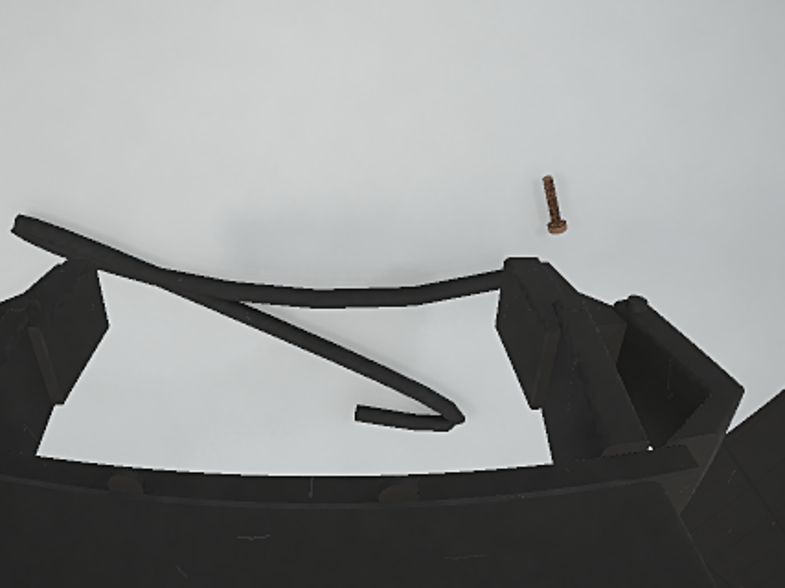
To aim at the bolt, where should the TCP go, across and up or down? Right by 0.071 m, then up by 0.012 m
How much do the fingers need to go left or right to get in line with the spot at (686,68)? Right by 0.111 m
Is the gap between the fingertips and the spot at (87,57) smaller than 0.15 m? Reply YES or NO. YES
